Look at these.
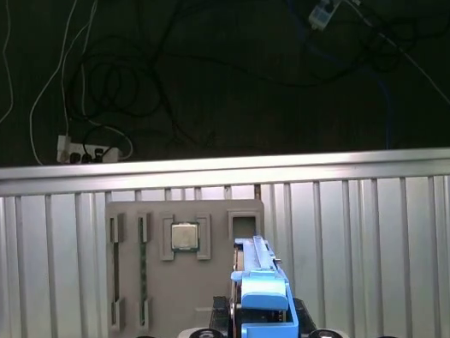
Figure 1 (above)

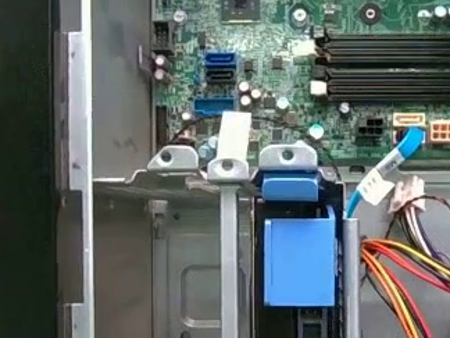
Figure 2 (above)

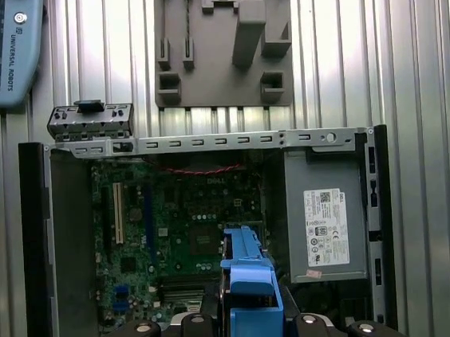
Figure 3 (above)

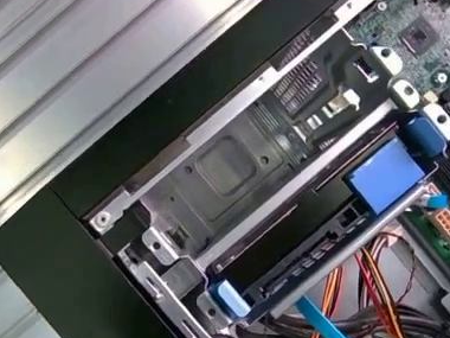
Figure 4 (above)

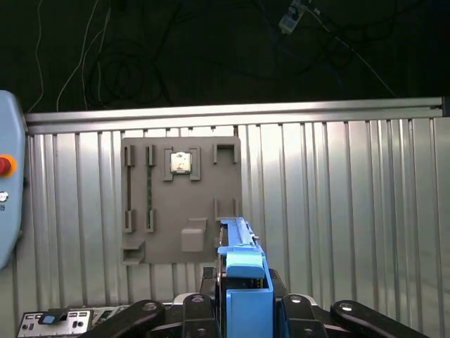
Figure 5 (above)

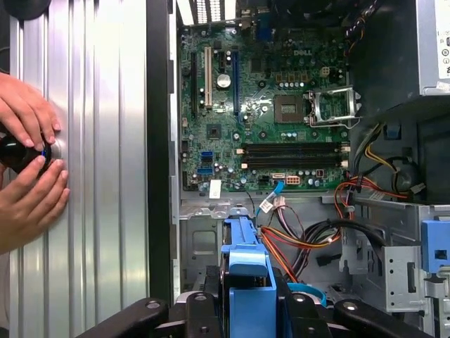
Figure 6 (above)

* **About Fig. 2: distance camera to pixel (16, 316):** 15.4 cm
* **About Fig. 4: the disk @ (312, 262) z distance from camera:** 20.5 cm
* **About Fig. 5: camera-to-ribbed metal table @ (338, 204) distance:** 49.9 cm
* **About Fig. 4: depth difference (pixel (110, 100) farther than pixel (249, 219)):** 15.7 cm
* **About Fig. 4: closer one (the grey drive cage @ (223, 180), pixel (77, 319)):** pixel (77, 319)
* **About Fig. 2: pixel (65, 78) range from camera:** 16.4 cm
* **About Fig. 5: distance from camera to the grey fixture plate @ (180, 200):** 48.0 cm
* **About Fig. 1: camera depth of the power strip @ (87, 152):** 129.2 cm
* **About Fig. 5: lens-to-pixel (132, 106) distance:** 132.4 cm
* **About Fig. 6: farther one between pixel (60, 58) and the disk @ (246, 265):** pixel (60, 58)
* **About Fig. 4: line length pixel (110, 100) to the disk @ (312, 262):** 21.6 cm
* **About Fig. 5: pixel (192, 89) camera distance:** 132.8 cm
